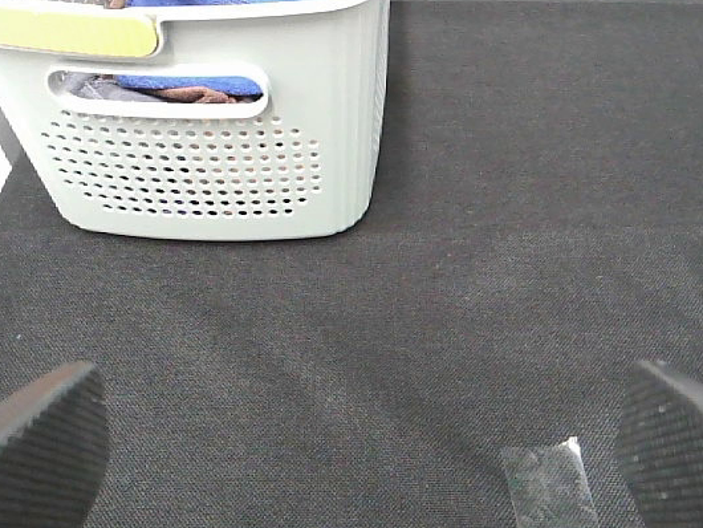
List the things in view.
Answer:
basket, cloths, dark fabric surface, clear plastic piece, gripper fingers
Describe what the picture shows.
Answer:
A pale plastic basket with holes and folded cloths inside sits on a dark fabric surface, with a small clear piece of plastic and two gripper fingers in the foreground.
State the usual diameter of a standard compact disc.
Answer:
A standard compact disc is 12 centimeters across.
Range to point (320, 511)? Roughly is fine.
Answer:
36 cm.
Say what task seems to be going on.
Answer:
The gripper may be about to pick up the clear plastic piece or handle the items nearby.
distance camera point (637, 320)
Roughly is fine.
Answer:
43 cm.
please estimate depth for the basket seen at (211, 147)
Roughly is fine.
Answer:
39 cm.
